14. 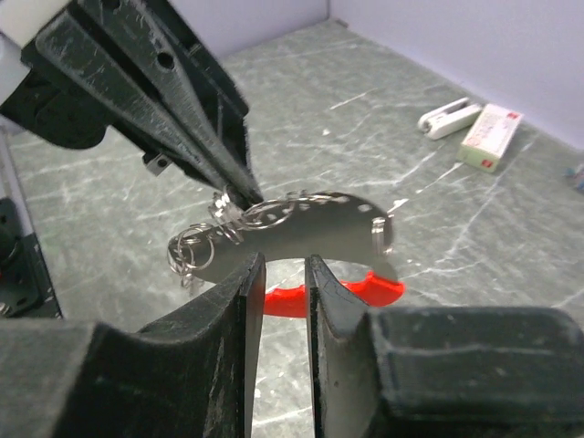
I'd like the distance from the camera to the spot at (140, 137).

Roughly 21.7 cm.

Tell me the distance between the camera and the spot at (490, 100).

Roughly 63.7 cm.

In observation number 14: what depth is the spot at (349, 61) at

Roughly 72.2 cm.

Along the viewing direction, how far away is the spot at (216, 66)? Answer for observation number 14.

Roughly 21.1 cm.

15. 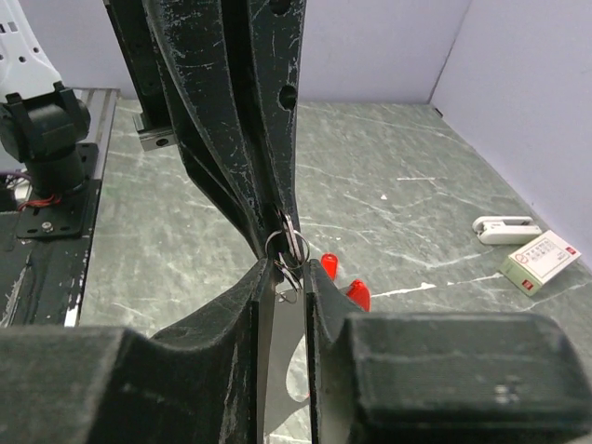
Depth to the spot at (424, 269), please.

Roughly 50.9 cm.

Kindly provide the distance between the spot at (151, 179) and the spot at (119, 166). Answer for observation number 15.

Roughly 6.0 cm.

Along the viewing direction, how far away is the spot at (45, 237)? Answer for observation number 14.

Roughly 46.8 cm.

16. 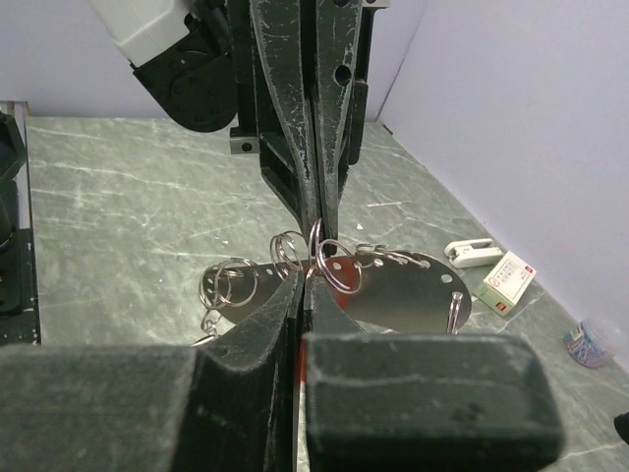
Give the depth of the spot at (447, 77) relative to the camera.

Roughly 79.7 cm.

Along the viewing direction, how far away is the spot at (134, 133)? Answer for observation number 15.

Roughly 63.7 cm.

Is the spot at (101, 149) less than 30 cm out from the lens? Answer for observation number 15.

No.

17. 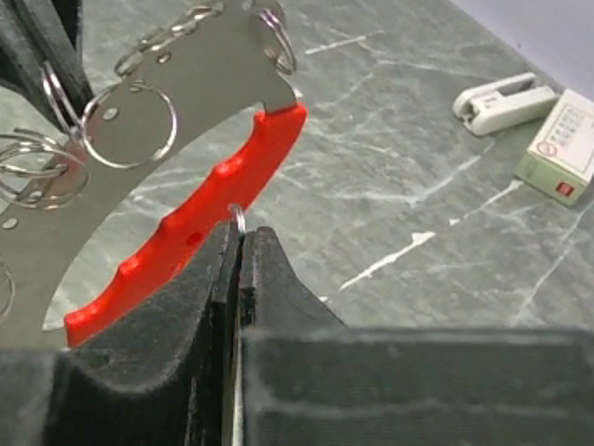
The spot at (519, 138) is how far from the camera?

Roughly 61.9 cm.

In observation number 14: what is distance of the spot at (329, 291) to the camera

Roughly 9.8 cm.

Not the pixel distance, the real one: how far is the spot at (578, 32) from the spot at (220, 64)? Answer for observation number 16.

Roughly 60.3 cm.

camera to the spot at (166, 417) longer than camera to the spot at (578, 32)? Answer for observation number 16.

No.

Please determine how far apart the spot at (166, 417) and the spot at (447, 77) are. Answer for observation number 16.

Roughly 88.1 cm.

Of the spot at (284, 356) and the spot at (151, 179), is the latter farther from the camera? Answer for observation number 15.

Yes.

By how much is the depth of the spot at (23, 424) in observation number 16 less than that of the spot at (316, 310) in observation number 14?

5.5 cm.

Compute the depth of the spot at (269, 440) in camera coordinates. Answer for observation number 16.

Roughly 6.4 cm.

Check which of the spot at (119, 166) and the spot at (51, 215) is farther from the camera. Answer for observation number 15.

The spot at (119, 166).

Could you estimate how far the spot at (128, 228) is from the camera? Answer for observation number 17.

Roughly 46.2 cm.

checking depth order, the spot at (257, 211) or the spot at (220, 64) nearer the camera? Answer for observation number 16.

The spot at (220, 64).

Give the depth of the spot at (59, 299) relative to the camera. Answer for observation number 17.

Roughly 41.7 cm.

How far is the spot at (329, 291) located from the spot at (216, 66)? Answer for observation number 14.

Roughly 16.7 cm.

